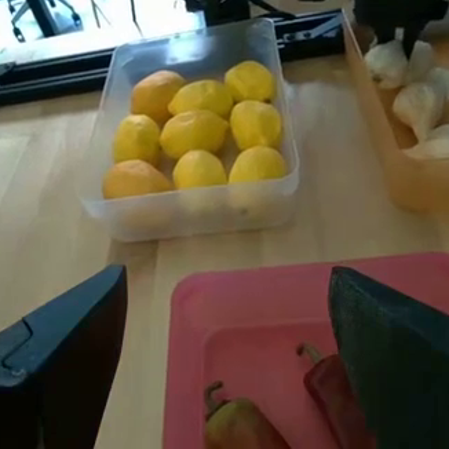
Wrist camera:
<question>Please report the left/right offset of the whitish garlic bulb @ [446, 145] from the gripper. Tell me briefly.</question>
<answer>Taken left-right from the claw, the whitish garlic bulb @ [446, 145] is located 8in right.</answer>
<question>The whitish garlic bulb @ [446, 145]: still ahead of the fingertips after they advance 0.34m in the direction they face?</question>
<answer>Nope.</answer>
